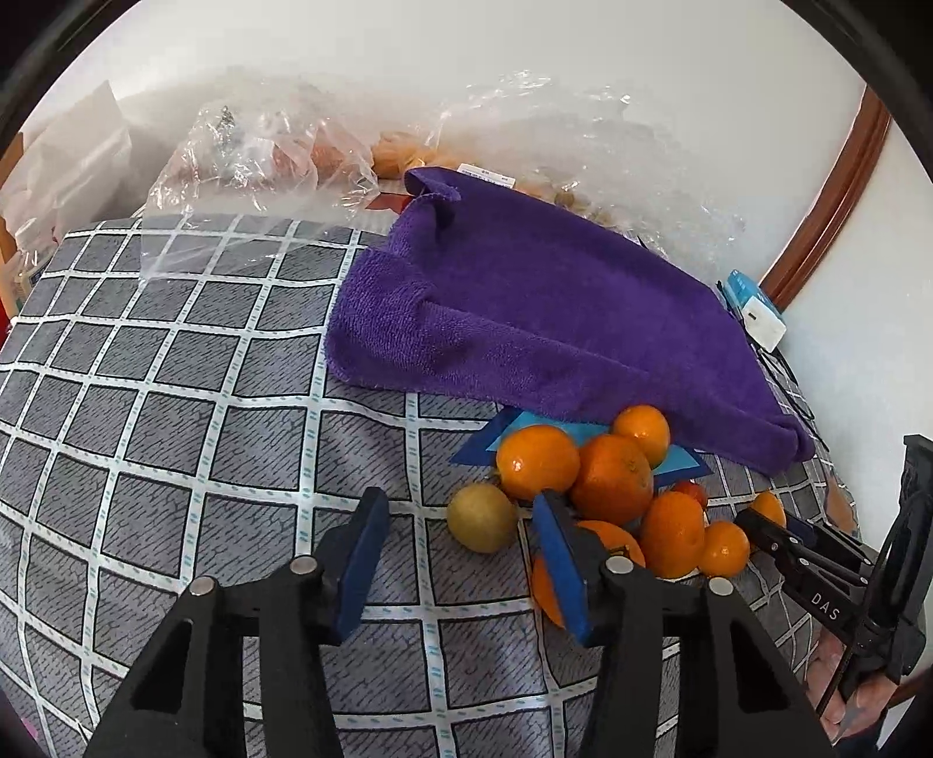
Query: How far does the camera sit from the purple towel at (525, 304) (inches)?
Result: 8.6
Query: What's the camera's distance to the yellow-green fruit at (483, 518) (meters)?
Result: 0.116
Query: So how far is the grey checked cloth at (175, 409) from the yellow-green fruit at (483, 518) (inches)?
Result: 5.1
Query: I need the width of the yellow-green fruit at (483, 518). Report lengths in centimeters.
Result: 2.7
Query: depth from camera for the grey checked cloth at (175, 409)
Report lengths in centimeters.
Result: 11.3
